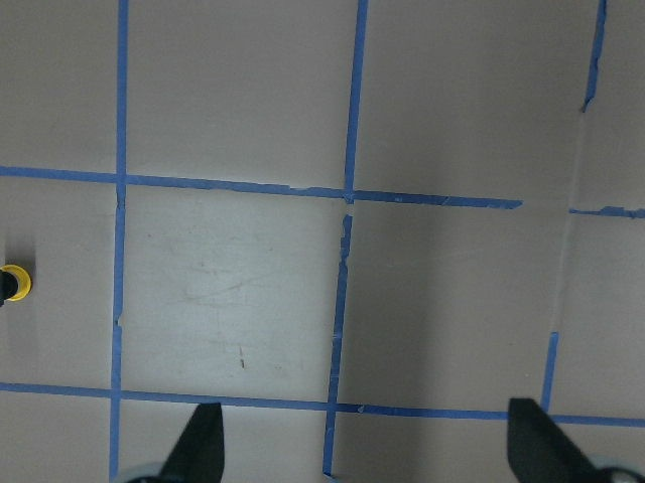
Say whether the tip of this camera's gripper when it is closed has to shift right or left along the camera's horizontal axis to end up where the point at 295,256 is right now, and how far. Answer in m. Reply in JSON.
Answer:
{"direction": "left", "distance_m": 0.044}

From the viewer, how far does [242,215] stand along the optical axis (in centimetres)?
49.7

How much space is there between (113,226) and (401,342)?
1.101 ft

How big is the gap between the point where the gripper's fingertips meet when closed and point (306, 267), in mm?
348

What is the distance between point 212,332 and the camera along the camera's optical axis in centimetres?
51.4

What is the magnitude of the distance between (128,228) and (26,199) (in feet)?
0.360

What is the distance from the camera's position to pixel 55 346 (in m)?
0.513

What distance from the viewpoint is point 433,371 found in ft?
1.716

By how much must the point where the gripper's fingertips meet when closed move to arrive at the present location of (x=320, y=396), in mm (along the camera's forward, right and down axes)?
(365, -17, 115)

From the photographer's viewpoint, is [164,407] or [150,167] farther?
[164,407]

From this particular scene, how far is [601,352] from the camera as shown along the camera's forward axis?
52.4 cm

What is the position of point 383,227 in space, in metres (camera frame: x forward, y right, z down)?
(0.501, 0.062, -0.017)

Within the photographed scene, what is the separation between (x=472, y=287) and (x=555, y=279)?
3.63 inches

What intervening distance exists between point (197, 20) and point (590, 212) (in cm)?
45.7

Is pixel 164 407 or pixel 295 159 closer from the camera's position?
pixel 295 159

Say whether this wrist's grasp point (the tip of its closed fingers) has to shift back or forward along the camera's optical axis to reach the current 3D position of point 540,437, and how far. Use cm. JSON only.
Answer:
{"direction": "back", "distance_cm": 3.8}

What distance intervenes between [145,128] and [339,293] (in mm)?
267

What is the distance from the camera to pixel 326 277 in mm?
507

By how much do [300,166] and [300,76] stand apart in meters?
0.091

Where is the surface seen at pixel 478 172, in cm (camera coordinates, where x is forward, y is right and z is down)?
(49.5, 16.2, -7.5)

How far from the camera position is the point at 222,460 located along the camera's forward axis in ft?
0.478

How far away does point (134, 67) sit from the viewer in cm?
47.5

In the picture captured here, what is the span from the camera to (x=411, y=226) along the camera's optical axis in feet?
1.644

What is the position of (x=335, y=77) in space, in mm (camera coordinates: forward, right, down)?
(479, 10, -170)
